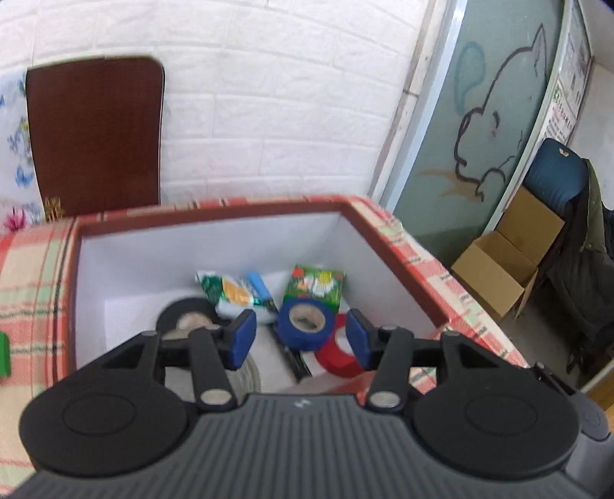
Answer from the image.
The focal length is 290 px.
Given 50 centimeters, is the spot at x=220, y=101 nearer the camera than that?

Yes

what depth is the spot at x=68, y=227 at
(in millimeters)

I'd say 317 millimeters.

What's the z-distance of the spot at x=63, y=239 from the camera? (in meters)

Somewhere near 0.297 meters.

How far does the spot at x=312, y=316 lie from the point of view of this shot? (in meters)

Around 0.276 meters.

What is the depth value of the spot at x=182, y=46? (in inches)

Somewhere near 12.0 inches.

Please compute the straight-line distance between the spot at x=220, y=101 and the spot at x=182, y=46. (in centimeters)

Around 11.2 centimeters.

